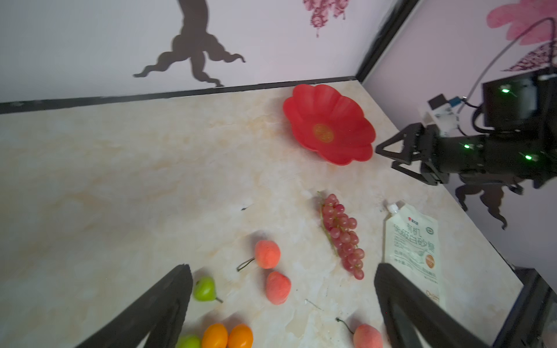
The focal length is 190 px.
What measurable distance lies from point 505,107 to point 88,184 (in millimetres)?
613

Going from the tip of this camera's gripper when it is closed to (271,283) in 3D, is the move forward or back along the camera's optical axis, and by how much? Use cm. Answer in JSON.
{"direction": "forward", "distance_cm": 19.7}

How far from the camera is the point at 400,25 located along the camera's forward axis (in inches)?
24.60

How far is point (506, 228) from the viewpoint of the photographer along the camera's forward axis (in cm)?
53.5

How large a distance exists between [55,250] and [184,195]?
0.17 metres

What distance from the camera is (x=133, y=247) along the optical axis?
29.1cm

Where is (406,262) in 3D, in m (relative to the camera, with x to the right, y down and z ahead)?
(0.253, 0.182, 0.392)

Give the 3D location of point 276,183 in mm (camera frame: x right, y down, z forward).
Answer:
(-11, 34, 414)

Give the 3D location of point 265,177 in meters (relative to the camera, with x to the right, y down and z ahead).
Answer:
(-0.034, 0.022, 0.413)

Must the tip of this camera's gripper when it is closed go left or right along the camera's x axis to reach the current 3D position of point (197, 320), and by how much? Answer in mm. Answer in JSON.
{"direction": "left", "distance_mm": 116}

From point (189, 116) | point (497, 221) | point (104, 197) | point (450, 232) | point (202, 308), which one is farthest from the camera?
point (497, 221)

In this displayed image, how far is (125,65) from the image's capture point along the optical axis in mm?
398

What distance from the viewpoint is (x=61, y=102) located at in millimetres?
383

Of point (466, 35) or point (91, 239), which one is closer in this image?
point (91, 239)

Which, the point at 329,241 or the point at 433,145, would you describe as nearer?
the point at 433,145

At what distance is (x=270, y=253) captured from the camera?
30.4 centimetres

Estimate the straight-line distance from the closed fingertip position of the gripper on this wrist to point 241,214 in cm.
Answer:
27.8

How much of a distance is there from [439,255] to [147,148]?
655 mm

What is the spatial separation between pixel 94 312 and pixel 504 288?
2.587ft

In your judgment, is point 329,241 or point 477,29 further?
point 477,29

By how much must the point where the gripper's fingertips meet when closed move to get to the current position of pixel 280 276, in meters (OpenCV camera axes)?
(0.000, 0.107, 0.202)

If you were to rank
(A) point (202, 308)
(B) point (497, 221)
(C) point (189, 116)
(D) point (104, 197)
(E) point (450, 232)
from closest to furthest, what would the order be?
1. (A) point (202, 308)
2. (D) point (104, 197)
3. (C) point (189, 116)
4. (E) point (450, 232)
5. (B) point (497, 221)

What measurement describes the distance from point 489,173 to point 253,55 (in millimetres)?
528

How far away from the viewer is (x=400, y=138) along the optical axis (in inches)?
13.89

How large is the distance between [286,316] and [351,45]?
2.438 feet

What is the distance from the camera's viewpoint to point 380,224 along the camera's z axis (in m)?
0.44

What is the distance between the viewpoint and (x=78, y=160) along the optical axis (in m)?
0.33
